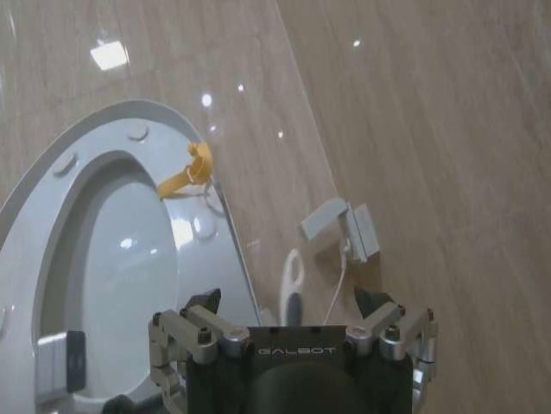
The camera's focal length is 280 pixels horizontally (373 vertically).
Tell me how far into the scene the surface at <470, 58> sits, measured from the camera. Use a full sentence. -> Relative to the camera, the surface at <470, 58> sits at a depth of 305 millimetres.
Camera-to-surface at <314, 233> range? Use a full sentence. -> The surface at <314, 233> appears at a camera distance of 647 millimetres.
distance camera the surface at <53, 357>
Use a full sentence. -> Seen from the camera, the surface at <53, 357> lies at a depth of 398 millimetres.
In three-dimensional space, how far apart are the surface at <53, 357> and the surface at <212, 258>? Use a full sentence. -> The 3D distance between the surface at <53, 357> and the surface at <212, 258> comes to 256 millimetres.
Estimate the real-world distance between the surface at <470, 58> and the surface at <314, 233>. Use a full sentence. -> The distance of the surface at <470, 58> from the surface at <314, 233> is about 401 millimetres.
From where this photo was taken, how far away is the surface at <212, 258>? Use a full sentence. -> Seen from the camera, the surface at <212, 258> lies at a depth of 382 millimetres.
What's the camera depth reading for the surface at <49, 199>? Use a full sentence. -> The distance from the camera to the surface at <49, 199> is 480 millimetres.
